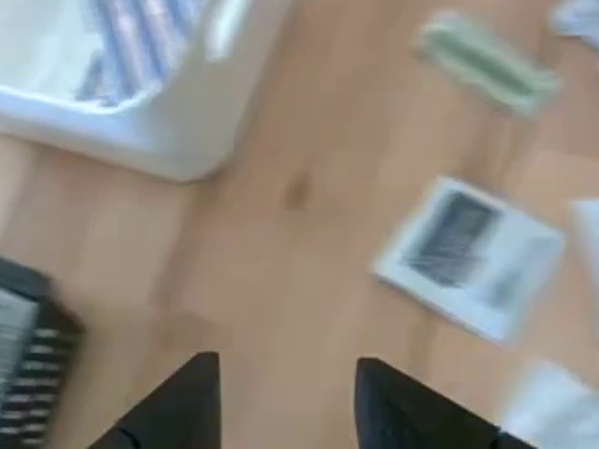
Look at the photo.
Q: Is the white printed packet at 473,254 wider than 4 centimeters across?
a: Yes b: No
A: a
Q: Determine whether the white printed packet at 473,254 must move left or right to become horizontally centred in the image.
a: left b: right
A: a
